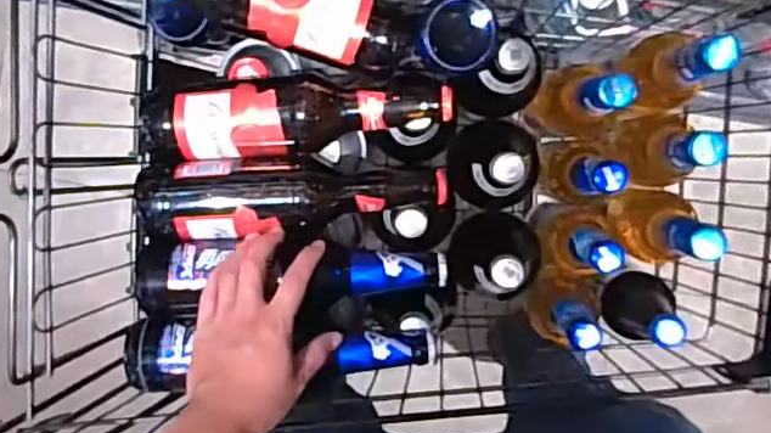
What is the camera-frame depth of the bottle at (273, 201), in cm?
61.5
